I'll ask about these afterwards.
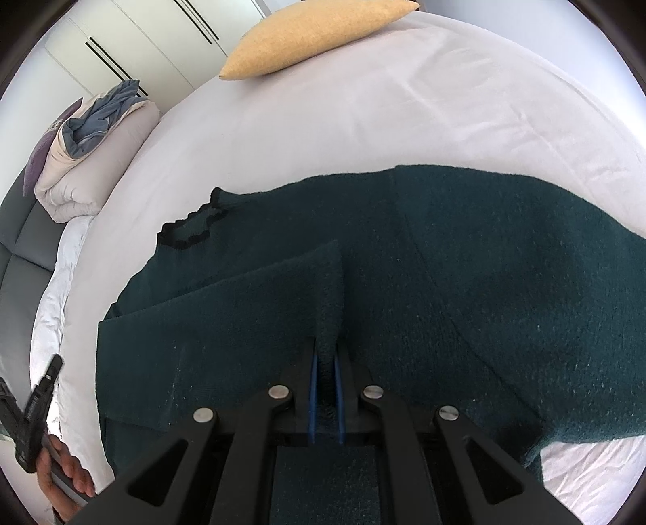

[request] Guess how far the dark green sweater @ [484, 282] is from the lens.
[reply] 4.0 inches.
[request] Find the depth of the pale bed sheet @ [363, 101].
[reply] 8.8 inches.
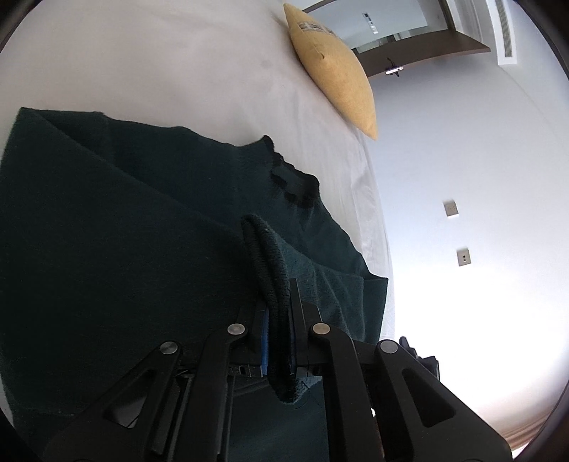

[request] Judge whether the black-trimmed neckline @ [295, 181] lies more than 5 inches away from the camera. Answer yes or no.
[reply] Yes.
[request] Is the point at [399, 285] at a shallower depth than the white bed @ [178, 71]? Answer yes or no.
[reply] No.
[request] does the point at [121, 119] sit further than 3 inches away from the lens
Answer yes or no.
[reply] Yes.
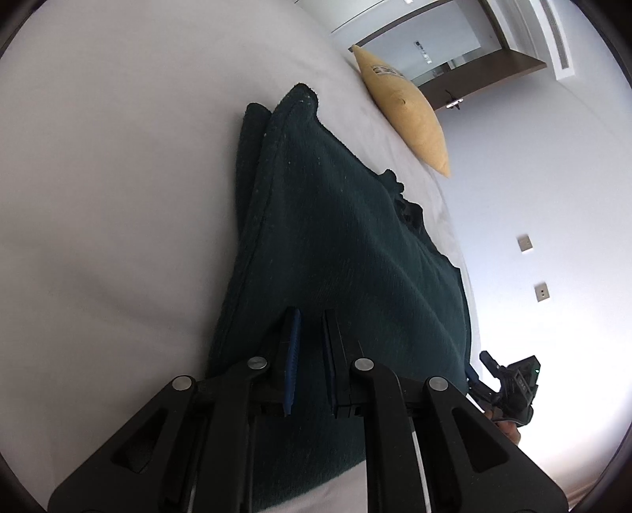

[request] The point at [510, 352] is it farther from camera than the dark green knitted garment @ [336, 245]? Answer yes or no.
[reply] Yes.
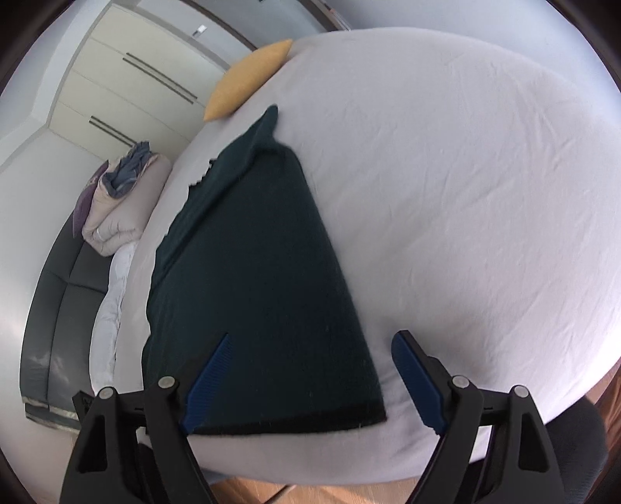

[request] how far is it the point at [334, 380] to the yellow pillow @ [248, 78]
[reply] 34.8 inches.
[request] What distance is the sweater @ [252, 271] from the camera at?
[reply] 8.9 inches.
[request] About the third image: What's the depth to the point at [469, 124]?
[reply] 68.1 inches.
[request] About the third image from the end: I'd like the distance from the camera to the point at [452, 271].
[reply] 47.3 inches.
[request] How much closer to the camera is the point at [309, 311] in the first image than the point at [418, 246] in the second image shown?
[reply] 49.6 inches.
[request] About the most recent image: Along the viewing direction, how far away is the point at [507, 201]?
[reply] 3.9 inches.
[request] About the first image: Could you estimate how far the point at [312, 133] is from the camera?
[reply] 9.1 inches.
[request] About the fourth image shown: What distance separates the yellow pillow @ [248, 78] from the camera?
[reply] 23.8 inches.
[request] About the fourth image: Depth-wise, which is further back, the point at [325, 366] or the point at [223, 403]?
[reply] The point at [223, 403].
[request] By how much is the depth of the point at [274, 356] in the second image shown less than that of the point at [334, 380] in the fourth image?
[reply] 1.7 inches.
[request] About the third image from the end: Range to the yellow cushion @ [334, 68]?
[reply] 18.0 inches.
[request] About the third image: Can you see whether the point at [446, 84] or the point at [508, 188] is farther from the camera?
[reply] The point at [446, 84].
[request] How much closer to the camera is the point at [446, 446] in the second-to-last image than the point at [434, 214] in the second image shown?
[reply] 51.7 inches.
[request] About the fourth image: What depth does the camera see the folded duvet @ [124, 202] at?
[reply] 40.0 inches.
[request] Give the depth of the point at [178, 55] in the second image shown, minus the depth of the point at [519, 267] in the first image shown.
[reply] 3.4 inches.
